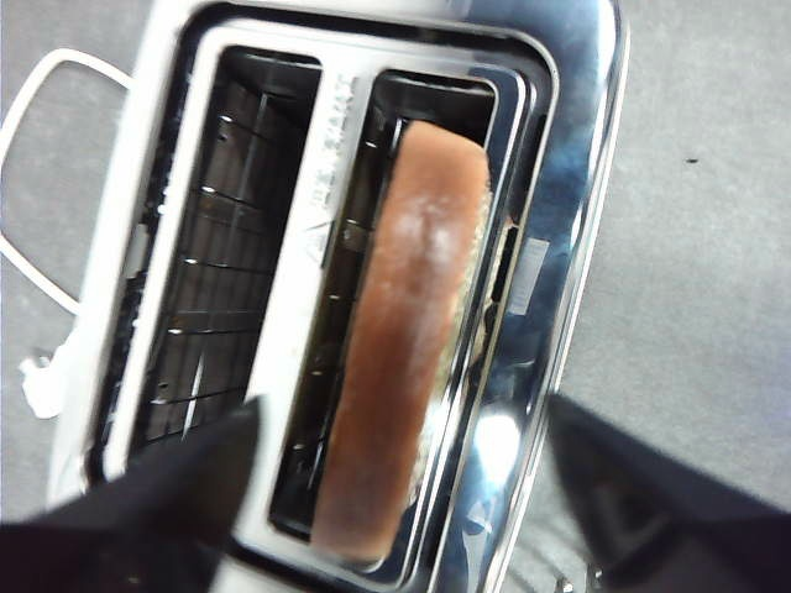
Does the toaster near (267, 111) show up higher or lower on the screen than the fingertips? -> higher
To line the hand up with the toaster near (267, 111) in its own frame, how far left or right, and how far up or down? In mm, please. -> 54 millimetres left and 62 millimetres up
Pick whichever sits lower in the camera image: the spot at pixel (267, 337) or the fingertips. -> the fingertips
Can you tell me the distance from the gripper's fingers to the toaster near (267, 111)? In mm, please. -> 147 millimetres
